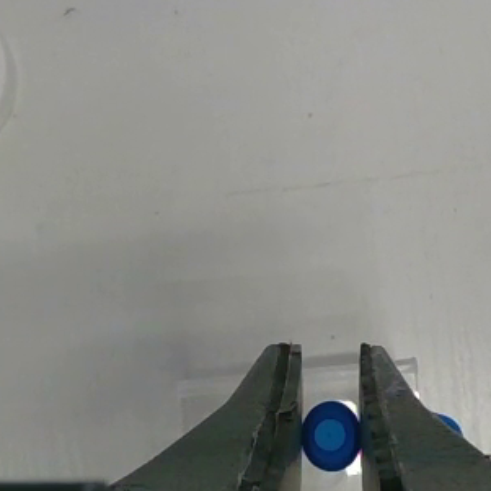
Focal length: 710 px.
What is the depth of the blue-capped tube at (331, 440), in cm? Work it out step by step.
Actual size: about 1.4 cm
Endpoints: (331, 400), (331, 472)
Size in pixels = 472 - 400 = 72 px
Distance = focal length * actual size / size in pixels = 710 * 1.4 / 72 = 13.8 cm
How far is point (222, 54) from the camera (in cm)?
27.0
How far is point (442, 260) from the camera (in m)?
0.264
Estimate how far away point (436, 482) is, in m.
0.078
